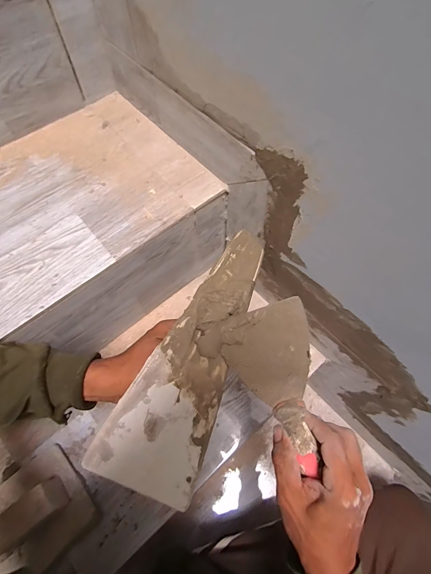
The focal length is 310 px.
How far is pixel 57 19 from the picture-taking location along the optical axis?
391 millimetres

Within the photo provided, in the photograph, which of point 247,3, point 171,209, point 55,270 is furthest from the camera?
point 247,3

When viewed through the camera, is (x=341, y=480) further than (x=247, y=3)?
No

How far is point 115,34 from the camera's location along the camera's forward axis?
1.344 feet

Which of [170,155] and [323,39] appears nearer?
[170,155]

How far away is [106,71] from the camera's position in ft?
1.562

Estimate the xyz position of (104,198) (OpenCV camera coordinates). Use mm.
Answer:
(-149, -119, 421)

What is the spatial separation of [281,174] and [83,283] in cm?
25.7

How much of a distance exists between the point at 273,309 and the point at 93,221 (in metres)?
0.259

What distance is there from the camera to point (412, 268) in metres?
0.681

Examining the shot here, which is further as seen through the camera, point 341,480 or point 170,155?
point 170,155

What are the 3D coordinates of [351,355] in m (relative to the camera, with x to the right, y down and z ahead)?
(0.201, 0.101, 0.462)

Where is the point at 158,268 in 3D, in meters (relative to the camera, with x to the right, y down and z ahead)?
(-0.085, -0.027, 0.468)

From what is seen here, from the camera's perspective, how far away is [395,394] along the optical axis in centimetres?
44.3

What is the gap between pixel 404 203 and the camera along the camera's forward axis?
64.8 centimetres

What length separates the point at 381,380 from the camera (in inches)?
17.48

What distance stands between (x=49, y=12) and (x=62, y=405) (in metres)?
0.461

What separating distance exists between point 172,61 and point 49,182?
0.731ft

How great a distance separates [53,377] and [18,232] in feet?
0.685

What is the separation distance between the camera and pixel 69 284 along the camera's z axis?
1.206 feet

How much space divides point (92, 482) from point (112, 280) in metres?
0.298

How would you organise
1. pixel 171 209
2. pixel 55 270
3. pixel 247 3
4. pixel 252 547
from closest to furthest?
pixel 55 270 < pixel 171 209 < pixel 252 547 < pixel 247 3

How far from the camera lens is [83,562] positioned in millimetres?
411
